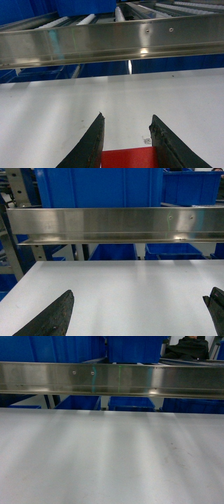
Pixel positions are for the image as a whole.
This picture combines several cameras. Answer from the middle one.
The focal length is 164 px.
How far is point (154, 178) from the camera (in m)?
0.41
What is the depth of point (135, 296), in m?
0.40
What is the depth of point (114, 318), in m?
0.34
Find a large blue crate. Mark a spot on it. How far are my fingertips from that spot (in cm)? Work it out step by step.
Where the fingertips would meet: at (142, 296), depth ~ 10.0 cm
Large blue crate: at (98, 183), depth ~ 41.2 cm
Forward = object depth - fingertip depth = 41.2 - 10.0 = 31.2 cm
Right of the fingertips ~ -8.3 cm
Down from the fingertips ~ -21.7 cm
Total distance = sqrt(forward**2 + right**2 + down**2) = sqrt(31.2**2 + (-8.3)**2 + (-21.7)**2) = 38.9 cm
